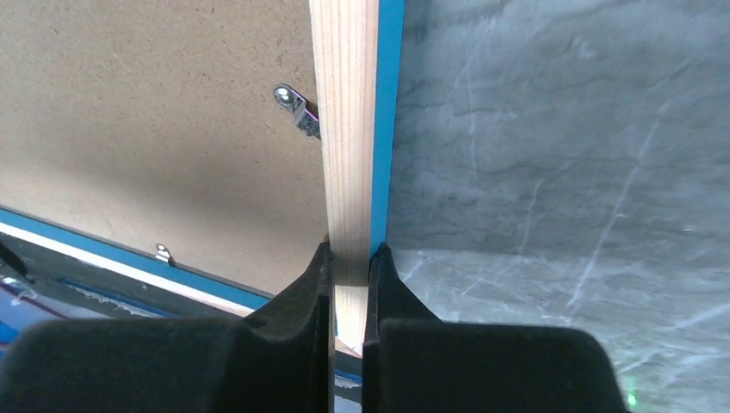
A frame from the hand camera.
**Question:** Range to the spot at (320,114)? In mm, please. A rough figure will do. Say it as you would aloud.
**Answer:** one hundred eight millimetres

**Question:** As seen in the photo, which lies farther from the camera: the screwed clip @ (296,111) or the spot at (135,289)?
**Answer:** the spot at (135,289)

**Question:** Work out how far the spot at (445,379) is from the camera's viewpoint. In mm, please. A rough figure will do. Say it as you would aloud.
**Answer:** thirty millimetres

**Question:** Is the spot at (424,186) in front of the spot at (206,252), as seen from the camera? Yes or no?
**Answer:** yes

**Question:** Camera distance of the spot at (633,136)? In mm, please. A rough figure will do. Say it as you would aloud.
**Answer:** ninety-two millimetres

**Question:** What's the camera depth reading for the spot at (77,169)? In mm, please. A rough figure will do. Say it as you would aloud.
**Answer:** one hundred ninety-six millimetres

**Question:** Measure the straight-line distance from the screwed clip @ (296,111) to the spot at (424,186). In mm, please. A rough figure will do. Say it as you would aloud.
**Answer:** forty-nine millimetres

**Question:** How distant is the spot at (206,252) from the spot at (633,136)? In mm, please. A rough figure will do. Say it as you would aloud.
**Answer:** two hundred two millimetres

